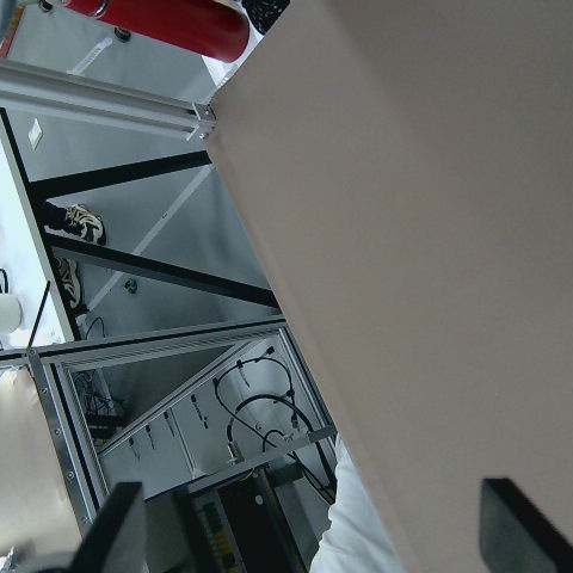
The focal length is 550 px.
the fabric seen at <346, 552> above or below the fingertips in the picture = below
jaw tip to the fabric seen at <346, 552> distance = 442mm
